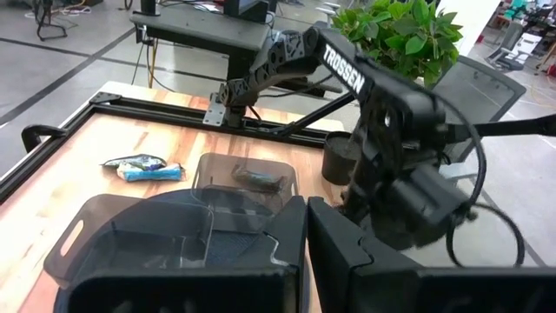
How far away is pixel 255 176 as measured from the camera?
0.637 metres

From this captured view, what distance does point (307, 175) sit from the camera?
2.352 feet

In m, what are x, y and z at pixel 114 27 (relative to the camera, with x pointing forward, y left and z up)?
(3.464, 2.066, 1.641)

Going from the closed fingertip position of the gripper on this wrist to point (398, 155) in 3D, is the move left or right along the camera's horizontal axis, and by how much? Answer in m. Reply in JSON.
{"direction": "right", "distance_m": 0.115}

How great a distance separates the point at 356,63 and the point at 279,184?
35.4cm

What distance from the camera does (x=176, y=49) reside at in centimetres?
323.0

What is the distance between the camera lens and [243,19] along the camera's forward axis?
120.4 cm

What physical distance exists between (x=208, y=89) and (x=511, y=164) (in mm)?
3058

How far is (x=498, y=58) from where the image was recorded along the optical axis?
14.948 feet

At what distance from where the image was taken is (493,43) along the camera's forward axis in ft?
15.643

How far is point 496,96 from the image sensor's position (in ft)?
4.428

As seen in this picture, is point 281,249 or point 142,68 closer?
point 281,249

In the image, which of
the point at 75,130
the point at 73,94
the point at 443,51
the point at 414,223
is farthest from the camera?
the point at 73,94

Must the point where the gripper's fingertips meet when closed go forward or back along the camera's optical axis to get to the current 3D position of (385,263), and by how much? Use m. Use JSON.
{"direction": "back", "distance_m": 0.051}

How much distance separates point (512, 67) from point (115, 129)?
5879 millimetres

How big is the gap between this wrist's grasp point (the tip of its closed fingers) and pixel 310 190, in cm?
57.1

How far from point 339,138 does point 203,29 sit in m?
0.653

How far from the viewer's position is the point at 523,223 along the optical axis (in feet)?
6.832

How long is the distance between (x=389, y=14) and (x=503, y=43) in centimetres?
553.4

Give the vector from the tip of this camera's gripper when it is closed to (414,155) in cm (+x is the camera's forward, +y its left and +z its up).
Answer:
(19.2, -13.4, 2.4)

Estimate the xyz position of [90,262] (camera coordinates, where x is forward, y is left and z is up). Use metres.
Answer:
(0.430, 0.293, -0.159)

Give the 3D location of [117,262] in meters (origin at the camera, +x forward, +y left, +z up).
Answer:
(0.445, 0.260, -0.164)

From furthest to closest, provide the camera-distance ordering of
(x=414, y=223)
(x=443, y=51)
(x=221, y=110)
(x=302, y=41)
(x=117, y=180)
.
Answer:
(x=221, y=110) > (x=117, y=180) > (x=443, y=51) > (x=302, y=41) > (x=414, y=223)

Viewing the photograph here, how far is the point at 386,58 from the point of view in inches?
19.92

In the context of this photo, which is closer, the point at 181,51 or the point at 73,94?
the point at 73,94

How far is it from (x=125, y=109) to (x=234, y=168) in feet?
1.193

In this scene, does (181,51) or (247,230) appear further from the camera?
(181,51)
